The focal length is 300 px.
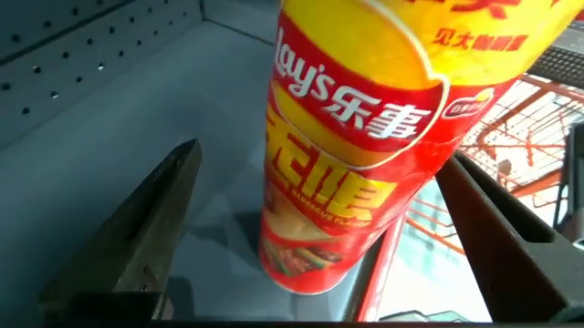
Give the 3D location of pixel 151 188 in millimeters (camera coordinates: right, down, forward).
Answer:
(-44, 7, 92)

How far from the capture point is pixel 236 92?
303 millimetres

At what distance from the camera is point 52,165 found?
22.9 centimetres

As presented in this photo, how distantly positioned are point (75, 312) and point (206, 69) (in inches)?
11.66

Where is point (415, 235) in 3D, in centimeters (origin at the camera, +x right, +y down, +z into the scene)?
(53.6, 30.0, 129.9)

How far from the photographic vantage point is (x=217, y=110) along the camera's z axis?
0.933ft

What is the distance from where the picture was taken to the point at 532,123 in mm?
1012

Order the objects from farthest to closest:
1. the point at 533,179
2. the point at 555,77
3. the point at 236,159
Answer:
the point at 533,179, the point at 555,77, the point at 236,159

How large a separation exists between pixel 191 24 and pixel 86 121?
18.0 centimetres

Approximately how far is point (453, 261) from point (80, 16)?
1.441m

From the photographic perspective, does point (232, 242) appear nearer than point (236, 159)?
Yes

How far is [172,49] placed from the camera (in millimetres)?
334

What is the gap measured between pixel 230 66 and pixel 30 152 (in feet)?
0.642

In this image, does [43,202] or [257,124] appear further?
[257,124]

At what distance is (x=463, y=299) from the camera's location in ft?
3.826

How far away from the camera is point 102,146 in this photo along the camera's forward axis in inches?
9.66

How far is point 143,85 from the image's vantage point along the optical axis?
0.295m

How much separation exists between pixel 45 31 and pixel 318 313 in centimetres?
28.6

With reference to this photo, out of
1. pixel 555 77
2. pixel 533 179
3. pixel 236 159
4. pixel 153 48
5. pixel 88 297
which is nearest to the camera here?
pixel 88 297

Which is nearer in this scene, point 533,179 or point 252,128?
point 252,128

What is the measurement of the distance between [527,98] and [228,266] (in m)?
1.163

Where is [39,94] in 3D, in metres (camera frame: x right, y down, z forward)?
(-0.206, -0.059, 0.240)

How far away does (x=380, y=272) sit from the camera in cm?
21.2
